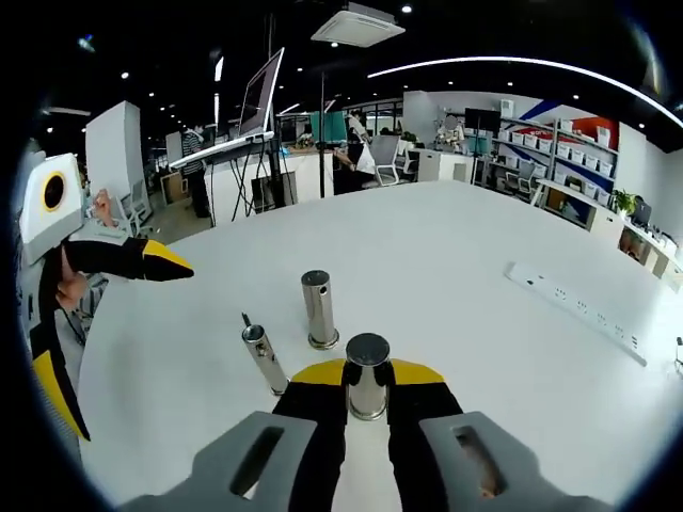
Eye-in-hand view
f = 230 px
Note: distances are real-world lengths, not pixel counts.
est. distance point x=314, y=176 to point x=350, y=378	197.7 centimeters.
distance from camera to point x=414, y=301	22.7 centimeters.
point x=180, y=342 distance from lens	16.2 centimeters.
